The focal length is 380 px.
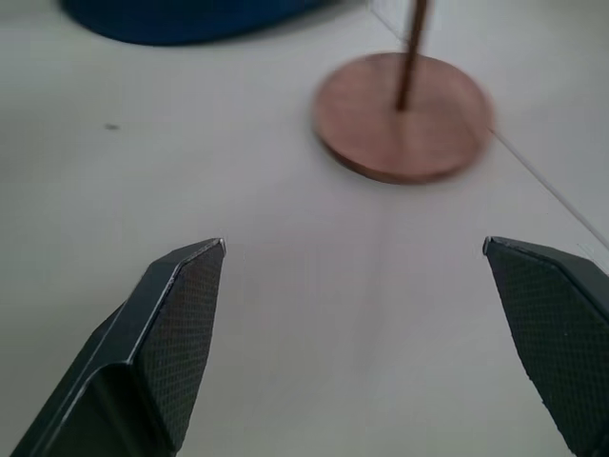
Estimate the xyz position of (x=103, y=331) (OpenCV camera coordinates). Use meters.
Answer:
(-0.033, 0.017, 0.062)

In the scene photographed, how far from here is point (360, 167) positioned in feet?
0.918

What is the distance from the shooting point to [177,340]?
7.0 cm

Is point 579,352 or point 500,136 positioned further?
point 500,136

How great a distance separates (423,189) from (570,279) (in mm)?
212

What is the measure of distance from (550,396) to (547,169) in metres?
0.260

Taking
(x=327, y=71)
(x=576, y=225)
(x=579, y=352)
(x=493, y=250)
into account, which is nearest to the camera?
(x=579, y=352)

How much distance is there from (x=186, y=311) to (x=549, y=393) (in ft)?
0.245

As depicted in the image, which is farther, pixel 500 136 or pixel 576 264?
pixel 500 136

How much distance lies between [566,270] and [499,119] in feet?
0.935

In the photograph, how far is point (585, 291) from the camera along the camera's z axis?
66 mm

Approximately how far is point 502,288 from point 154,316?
82 mm

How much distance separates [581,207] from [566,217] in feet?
0.055

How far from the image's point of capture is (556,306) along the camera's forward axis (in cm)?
7.3

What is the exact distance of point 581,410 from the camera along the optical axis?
0.066m

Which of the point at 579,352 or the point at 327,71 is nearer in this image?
the point at 579,352

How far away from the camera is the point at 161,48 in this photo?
0.374 metres

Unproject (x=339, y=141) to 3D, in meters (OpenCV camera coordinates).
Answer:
(0.030, -0.067, 0.292)

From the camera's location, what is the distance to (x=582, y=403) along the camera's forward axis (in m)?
0.066

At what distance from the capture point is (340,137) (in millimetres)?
294

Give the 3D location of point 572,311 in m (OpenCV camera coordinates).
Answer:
(0.050, 0.015, 0.068)

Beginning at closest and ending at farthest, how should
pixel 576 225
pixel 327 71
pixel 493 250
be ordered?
pixel 493 250 < pixel 576 225 < pixel 327 71

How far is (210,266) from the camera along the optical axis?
0.090 m
